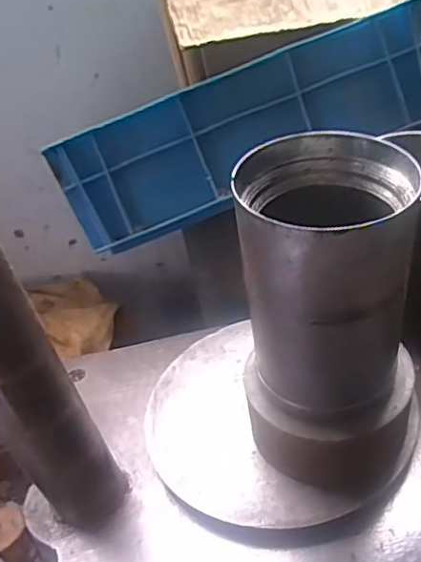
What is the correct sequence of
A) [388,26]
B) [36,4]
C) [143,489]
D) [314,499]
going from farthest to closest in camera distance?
[36,4]
[388,26]
[143,489]
[314,499]

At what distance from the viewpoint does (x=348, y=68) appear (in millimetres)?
638

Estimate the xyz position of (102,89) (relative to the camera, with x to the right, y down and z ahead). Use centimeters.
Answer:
(-14.1, -25.4, 91.8)

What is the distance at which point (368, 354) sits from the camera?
41.5cm

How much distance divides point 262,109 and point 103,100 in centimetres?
34.2

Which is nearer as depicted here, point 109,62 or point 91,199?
point 91,199

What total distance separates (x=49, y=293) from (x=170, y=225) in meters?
0.41

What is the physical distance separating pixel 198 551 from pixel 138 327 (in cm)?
68.4

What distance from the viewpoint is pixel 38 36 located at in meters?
0.88

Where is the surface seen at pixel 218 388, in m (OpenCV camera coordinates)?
(0.009, 0.113, 0.560)

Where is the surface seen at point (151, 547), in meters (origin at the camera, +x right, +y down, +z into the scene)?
(-0.053, 0.233, 0.457)

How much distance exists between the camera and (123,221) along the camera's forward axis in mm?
681

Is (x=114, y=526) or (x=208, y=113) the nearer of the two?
(x=114, y=526)

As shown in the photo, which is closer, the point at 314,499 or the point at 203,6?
the point at 314,499

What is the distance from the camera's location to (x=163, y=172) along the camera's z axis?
67.7cm

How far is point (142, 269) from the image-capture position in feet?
3.61

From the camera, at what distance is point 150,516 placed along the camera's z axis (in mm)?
482

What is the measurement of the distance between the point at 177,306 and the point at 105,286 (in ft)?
0.43

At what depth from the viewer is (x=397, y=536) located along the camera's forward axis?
41.7 cm

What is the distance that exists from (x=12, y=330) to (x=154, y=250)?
28.78 inches

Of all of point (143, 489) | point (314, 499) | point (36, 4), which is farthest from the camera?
point (36, 4)

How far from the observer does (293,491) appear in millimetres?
451

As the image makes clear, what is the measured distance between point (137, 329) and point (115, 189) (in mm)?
473
